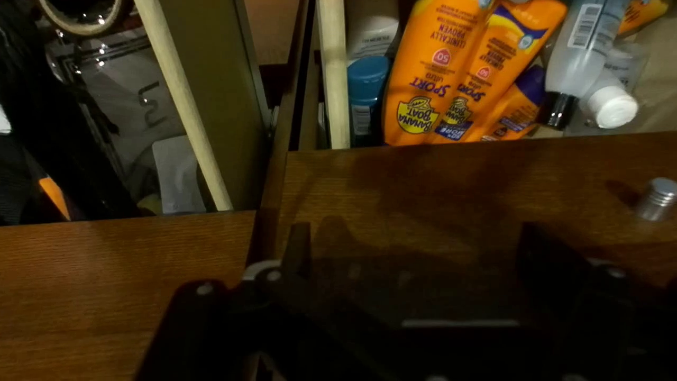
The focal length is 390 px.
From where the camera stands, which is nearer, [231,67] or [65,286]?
[65,286]

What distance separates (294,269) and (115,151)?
0.681 ft

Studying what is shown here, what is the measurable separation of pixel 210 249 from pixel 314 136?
0.539 ft

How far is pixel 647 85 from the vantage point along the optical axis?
0.357 m

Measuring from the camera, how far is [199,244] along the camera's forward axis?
24.4cm

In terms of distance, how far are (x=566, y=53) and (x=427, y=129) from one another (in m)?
0.121

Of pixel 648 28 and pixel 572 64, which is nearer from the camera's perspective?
pixel 572 64

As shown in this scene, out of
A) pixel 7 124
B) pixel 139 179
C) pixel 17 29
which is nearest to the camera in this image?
pixel 17 29

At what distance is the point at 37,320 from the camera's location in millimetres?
213

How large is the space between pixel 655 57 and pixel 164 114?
0.422 m

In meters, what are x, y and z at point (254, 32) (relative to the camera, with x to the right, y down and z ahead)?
(-0.113, -0.211, 0.508)

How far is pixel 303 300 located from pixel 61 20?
8.28 inches

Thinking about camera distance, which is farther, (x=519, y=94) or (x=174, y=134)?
(x=519, y=94)

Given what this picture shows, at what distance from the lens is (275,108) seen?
40.5 centimetres

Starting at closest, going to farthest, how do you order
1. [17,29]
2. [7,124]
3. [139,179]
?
[17,29]
[7,124]
[139,179]

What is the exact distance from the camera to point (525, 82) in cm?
36.2

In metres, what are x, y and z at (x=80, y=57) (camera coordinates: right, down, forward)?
(-0.157, -0.081, 0.234)

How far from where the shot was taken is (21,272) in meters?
0.237

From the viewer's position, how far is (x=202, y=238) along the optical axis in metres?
0.248

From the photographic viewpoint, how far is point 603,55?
0.298 meters

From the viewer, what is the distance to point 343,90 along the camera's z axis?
23.3 cm

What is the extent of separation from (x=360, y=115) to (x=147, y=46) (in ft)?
0.599

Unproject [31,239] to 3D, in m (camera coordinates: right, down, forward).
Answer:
(-0.203, 0.031, 0.256)
